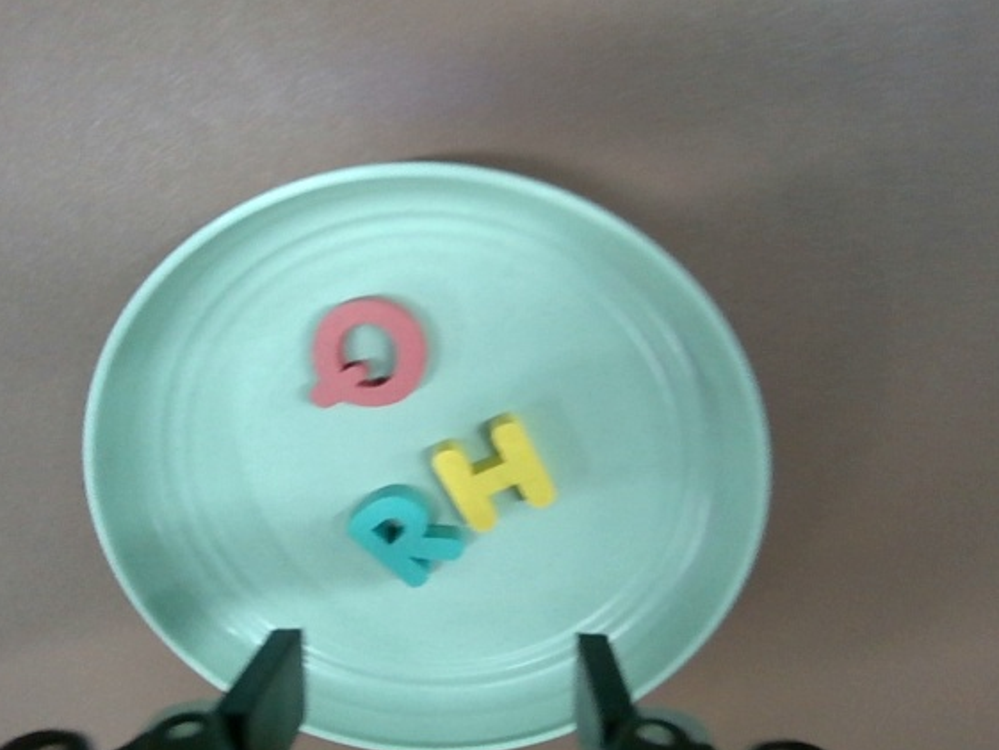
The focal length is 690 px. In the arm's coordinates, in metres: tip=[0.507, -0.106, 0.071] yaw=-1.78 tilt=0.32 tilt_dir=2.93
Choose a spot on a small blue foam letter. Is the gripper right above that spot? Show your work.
Small blue foam letter: pixel (392, 524)
Where the gripper would land: (450, 537)
Offset right in the picture ≈ -0.019 m
Offset up in the picture ≈ 0.001 m
Picture right, in the arm's axes = (cos(yaw), sin(yaw)) = (cos(-1.78), sin(-1.78)) = (-0.208, -0.978)
Picture up, in the arm's axes = (-sin(yaw), cos(yaw)) = (0.978, -0.208)
Move = offset right × picture right + offset up × picture up = -0.019 × (-0.208, -0.978) + 0.001 × (0.978, -0.208) = (0.005, 0.018) m
New position = tip + move = (0.507, -0.106) + (0.005, 0.018) = (0.512, -0.088) m
Distance to move = √(0.005² + 0.018²) = 0.019 m
Lined up (within 0.02 m)? 0.019 < 0.02, so yes
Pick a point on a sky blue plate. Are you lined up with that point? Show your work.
Sky blue plate: pixel (225, 483)
Where the gripper would land: (450, 537)
Offset right in the picture ≈ -0.073 m
Offset up in the picture ≈ 0.016 m
Picture right, in the arm's axes = (cos(yaw), sin(yaw)) = (cos(-1.78), sin(-1.78)) = (-0.208, -0.978)
Picture up, in the arm's axes = (-sin(yaw), cos(yaw)) = (0.978, -0.208)
Move = offset right × picture right + offset up × picture up = -0.073 × (-0.208, -0.978) + 0.016 × (0.978, -0.208) = (0.031, 0.068) m
New position = tip + move = (0.507, -0.106) + (0.031, 0.068) = (0.538, -0.038) m
Distance to move = √(0.031² + 0.068²) = 0.075 m
Lined up (within 0.02 m)? 0.075 ≥ 0.02, so no
